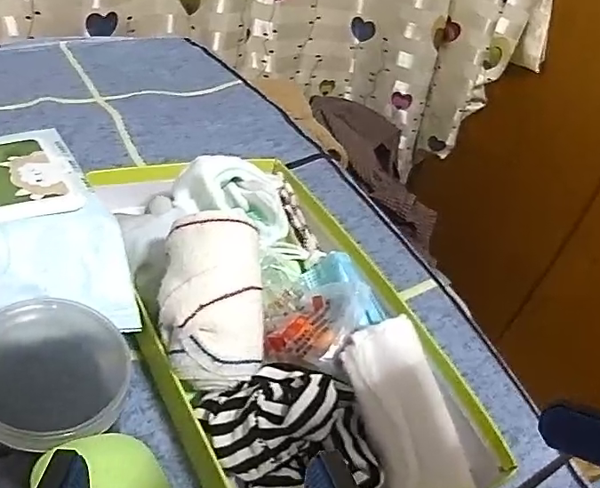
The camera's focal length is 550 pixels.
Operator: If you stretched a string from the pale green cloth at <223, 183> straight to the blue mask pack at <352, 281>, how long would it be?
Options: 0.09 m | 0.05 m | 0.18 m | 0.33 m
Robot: 0.09 m
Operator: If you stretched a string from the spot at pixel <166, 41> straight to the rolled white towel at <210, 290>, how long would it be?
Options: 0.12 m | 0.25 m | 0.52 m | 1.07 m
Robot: 0.52 m
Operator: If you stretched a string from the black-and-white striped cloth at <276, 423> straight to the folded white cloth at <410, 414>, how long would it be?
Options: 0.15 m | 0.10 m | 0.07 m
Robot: 0.07 m
